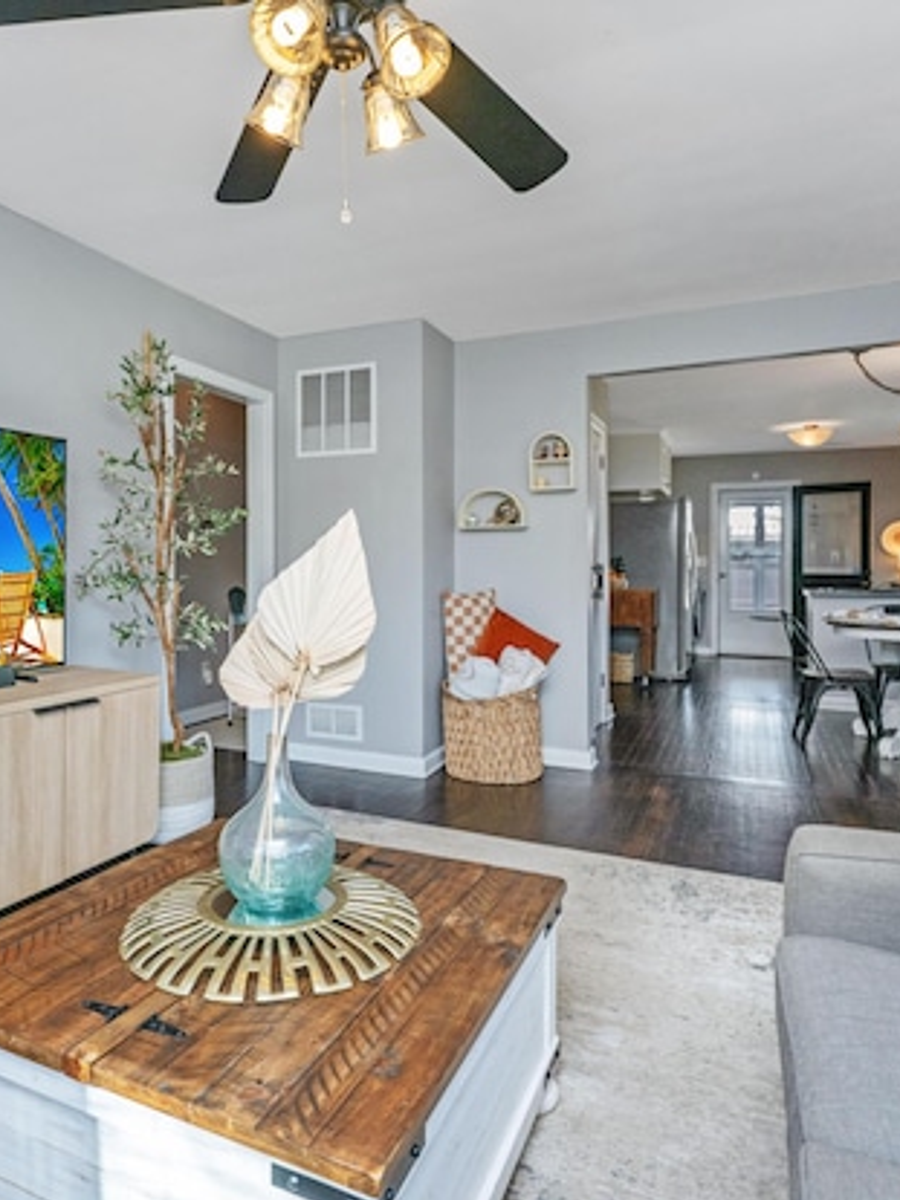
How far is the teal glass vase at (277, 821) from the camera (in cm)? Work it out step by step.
Opposite edges: (269, 738), (269, 925)
True size ≈ 33.0 cm
Size in pixels = 925 - 738 = 187 px
Focal length ≈ 800 px
Distance = focal length × true size / size in pixels = 800 × 33.0 / 187 = 141.2 cm
